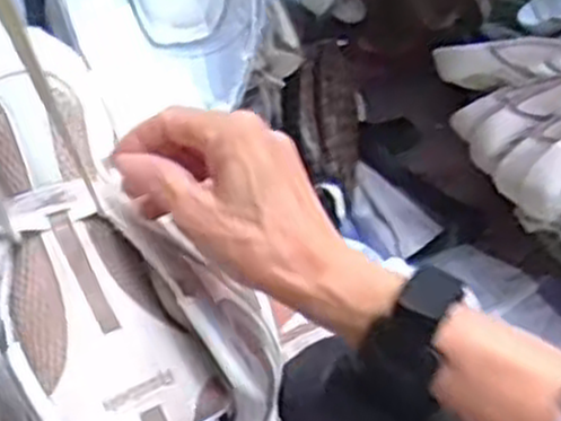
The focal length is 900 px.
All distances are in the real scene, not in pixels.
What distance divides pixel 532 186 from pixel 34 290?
0.626 metres

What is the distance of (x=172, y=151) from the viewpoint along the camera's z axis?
42.5 centimetres

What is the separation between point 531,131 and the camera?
93.8 cm

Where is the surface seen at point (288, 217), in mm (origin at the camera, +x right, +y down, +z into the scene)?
(4, 3, 389)

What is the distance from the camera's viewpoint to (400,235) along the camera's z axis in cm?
110.6

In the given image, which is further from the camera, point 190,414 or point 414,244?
point 414,244

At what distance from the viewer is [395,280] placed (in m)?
0.376

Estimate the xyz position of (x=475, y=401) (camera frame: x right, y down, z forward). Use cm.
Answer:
(7.9, 7.7, 35.6)

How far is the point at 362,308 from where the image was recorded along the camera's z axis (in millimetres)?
374

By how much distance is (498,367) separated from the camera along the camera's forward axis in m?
0.353

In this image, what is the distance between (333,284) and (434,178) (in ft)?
2.929

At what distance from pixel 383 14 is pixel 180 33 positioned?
52.3 centimetres

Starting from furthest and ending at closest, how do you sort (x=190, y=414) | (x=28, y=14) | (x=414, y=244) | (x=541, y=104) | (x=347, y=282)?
(x=414, y=244)
(x=541, y=104)
(x=28, y=14)
(x=190, y=414)
(x=347, y=282)

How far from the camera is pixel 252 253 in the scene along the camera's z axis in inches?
15.29

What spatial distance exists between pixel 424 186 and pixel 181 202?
88.3 cm

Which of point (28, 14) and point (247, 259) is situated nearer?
point (247, 259)

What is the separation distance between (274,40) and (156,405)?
0.538 metres

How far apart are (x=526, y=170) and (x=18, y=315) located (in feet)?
2.158

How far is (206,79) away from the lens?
68.6cm

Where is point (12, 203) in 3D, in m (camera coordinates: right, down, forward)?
(-0.128, -0.003, 0.439)

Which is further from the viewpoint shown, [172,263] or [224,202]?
[172,263]

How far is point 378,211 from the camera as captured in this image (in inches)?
44.55

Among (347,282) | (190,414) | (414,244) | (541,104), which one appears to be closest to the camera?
(347,282)
